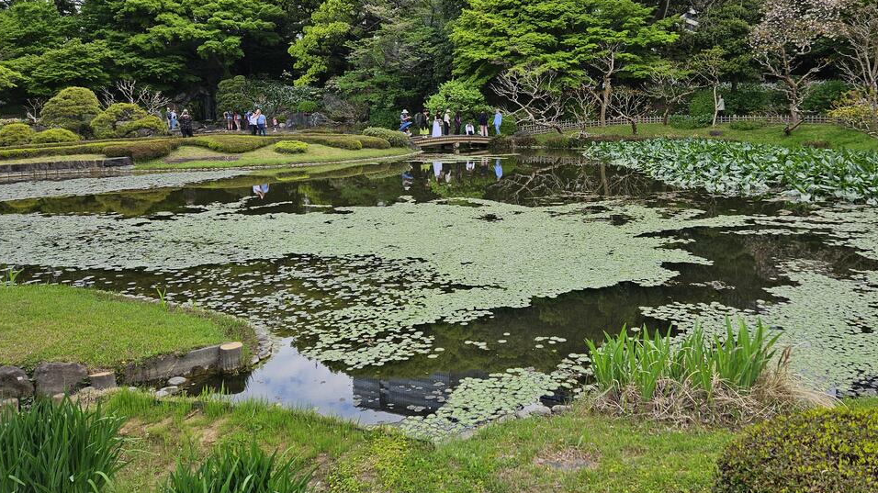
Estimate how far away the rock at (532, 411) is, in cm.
398.0
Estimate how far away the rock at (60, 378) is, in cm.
414.5
